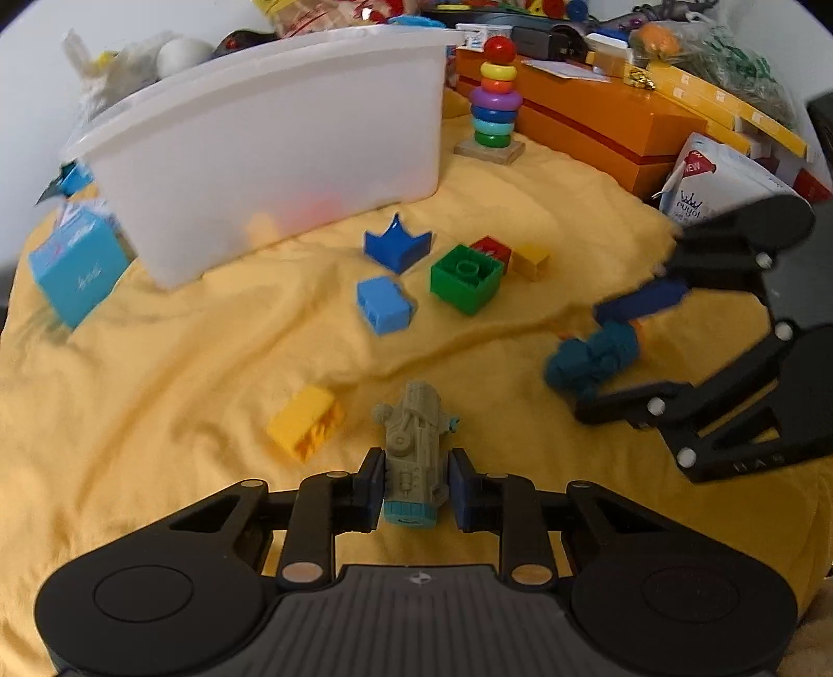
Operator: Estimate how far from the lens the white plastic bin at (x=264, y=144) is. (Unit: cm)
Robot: It's about 19.9 cm away.
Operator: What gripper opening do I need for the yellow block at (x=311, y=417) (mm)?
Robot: 23 mm, roughly.
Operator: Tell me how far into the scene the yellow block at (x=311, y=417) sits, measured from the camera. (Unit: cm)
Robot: Its depth is about 16.7 cm.
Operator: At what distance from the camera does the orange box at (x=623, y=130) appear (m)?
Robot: Estimated at 0.271 m.
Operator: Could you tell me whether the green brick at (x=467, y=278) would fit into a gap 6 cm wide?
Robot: Yes
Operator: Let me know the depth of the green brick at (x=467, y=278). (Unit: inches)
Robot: The depth is 8.3 in.
